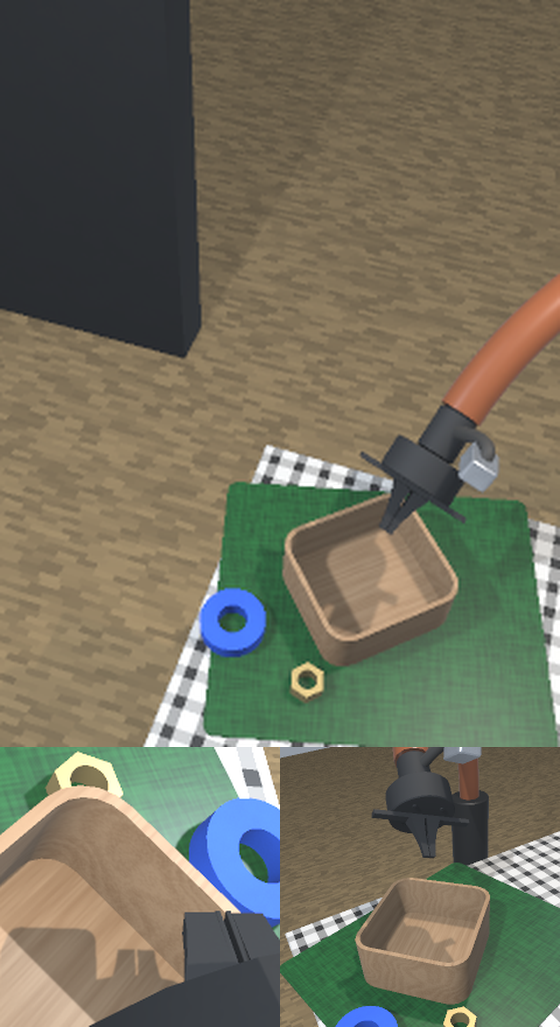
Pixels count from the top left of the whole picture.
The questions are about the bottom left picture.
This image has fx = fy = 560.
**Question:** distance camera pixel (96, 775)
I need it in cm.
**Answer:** roughly 28.4 cm

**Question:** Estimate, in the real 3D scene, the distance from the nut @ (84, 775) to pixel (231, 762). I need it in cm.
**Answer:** roughly 10.7 cm

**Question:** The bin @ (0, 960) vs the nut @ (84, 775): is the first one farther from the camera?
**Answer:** nope

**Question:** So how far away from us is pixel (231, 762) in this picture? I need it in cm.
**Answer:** roughly 34.8 cm

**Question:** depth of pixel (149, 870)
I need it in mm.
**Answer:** roughly 234 mm

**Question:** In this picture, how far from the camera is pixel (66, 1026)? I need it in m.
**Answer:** roughly 0.241 m

